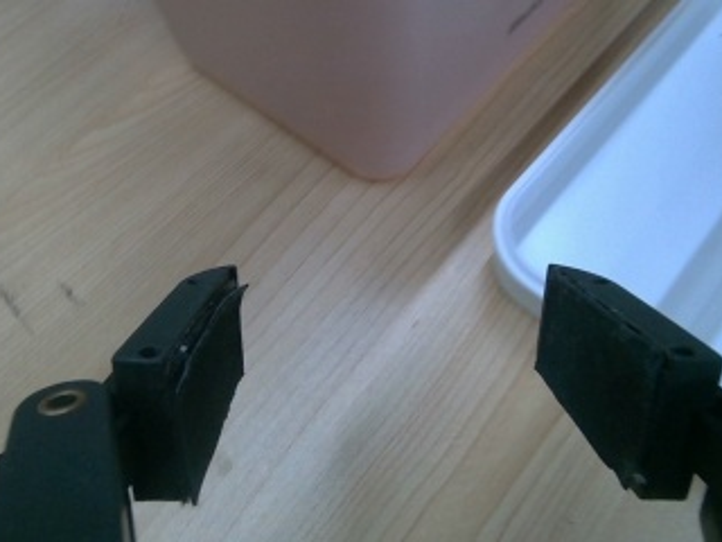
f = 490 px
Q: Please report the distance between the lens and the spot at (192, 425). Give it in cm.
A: 7.5 cm
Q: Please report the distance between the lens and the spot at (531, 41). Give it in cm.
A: 23.2 cm
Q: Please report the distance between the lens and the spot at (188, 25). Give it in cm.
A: 21.7 cm
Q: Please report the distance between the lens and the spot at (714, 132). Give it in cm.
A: 21.7 cm
